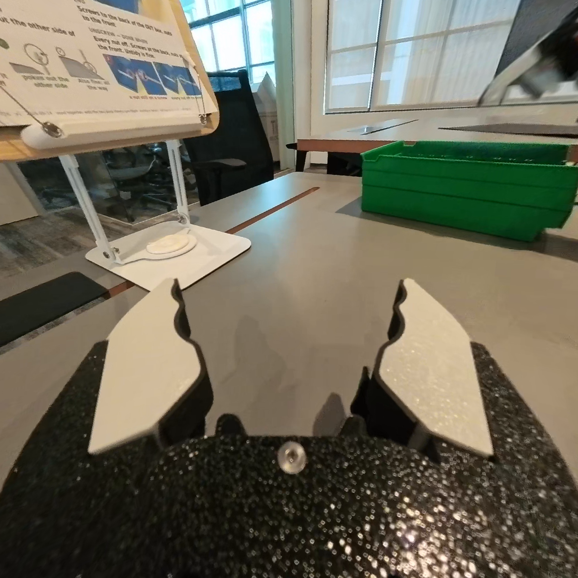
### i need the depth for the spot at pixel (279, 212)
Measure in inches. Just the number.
19.9

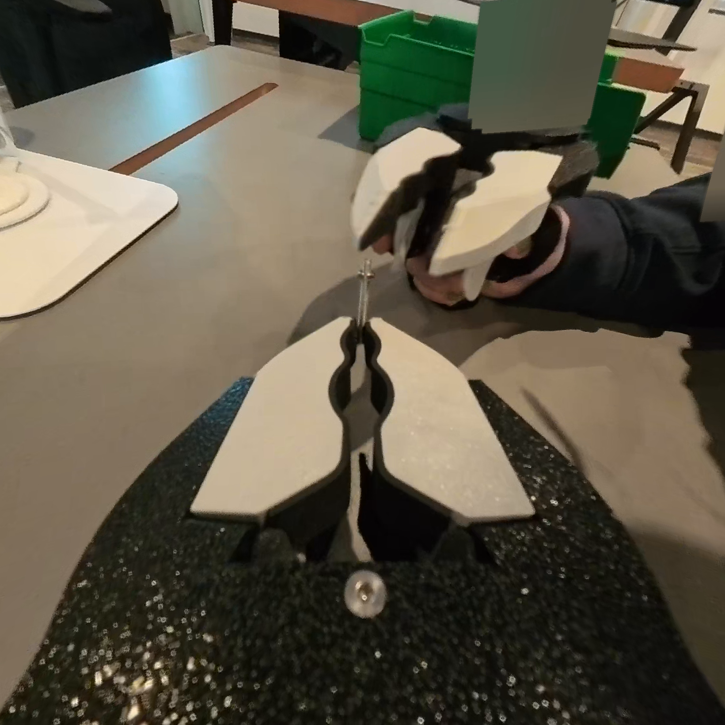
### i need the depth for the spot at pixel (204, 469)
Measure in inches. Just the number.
2.8

